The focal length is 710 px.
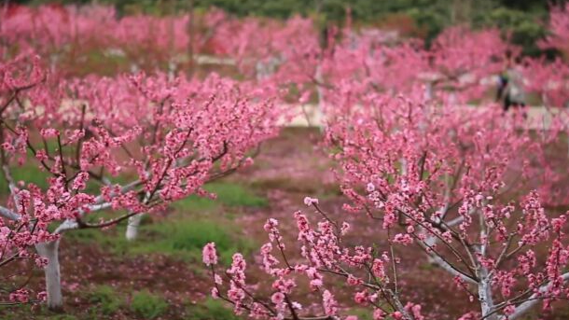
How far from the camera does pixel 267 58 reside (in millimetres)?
23772

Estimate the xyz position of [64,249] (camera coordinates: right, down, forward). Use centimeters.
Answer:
(-309, 126, 1001)

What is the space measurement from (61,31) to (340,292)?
54.0ft

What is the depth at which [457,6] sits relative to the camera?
22751 mm

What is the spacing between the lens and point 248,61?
2360 cm

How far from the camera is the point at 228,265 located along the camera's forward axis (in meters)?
9.75

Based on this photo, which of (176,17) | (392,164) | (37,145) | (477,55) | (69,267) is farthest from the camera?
(176,17)

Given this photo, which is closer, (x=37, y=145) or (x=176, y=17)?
(x=37, y=145)

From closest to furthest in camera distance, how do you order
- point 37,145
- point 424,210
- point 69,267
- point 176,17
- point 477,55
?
point 424,210, point 69,267, point 37,145, point 477,55, point 176,17

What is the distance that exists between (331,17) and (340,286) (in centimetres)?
2309

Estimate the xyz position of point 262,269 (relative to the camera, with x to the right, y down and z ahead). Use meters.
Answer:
(-0.31, 1.52, 9.95)

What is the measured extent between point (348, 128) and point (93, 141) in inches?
186

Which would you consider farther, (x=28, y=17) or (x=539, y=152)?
(x=28, y=17)

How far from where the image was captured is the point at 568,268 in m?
9.06

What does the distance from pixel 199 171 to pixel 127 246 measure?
3786 millimetres

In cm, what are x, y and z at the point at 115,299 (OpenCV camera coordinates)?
(-194, 160, 815)

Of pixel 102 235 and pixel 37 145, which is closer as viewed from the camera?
pixel 102 235

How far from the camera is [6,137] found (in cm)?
1031

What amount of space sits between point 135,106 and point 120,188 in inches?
181

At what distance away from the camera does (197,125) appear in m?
7.38

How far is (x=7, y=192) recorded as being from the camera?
11.9 m

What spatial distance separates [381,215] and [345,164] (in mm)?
5023

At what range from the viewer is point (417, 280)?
9898mm
